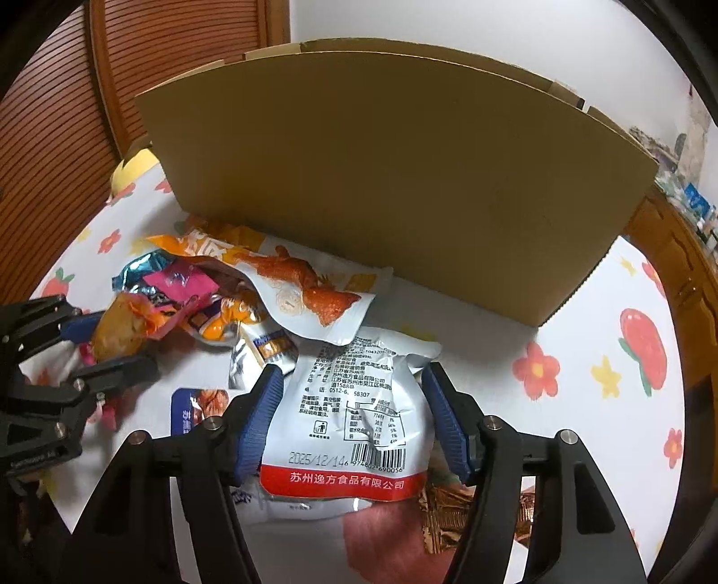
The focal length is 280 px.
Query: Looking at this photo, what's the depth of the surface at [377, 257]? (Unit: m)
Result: It's 0.156 m away.
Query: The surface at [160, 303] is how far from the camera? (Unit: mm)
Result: Looks like 124 mm.
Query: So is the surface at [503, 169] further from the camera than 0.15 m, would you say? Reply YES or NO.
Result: NO.
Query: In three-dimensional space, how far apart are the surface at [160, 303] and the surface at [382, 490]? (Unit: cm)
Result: About 13.9 cm, straight-line.
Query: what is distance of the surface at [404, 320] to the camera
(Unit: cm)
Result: Somewhere near 14.8 cm.
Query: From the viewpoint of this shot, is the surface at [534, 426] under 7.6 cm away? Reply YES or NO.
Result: NO.
